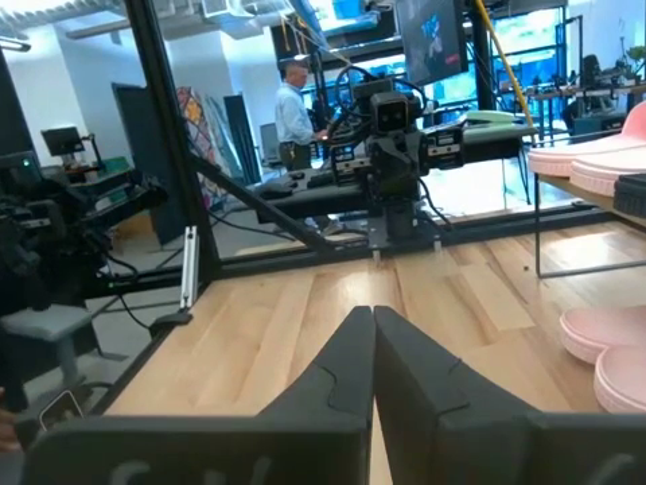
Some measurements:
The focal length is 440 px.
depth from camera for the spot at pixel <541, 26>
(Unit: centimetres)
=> 431.6
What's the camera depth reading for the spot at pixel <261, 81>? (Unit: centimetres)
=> 478.9
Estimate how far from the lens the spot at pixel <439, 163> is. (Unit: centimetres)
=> 61.9
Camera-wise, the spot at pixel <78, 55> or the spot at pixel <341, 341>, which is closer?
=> spot at pixel <341, 341>
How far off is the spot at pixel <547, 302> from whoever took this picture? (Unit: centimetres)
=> 50.8
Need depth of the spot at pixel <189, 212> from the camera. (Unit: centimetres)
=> 78.0
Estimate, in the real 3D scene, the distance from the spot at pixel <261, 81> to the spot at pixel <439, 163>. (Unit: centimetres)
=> 456.1
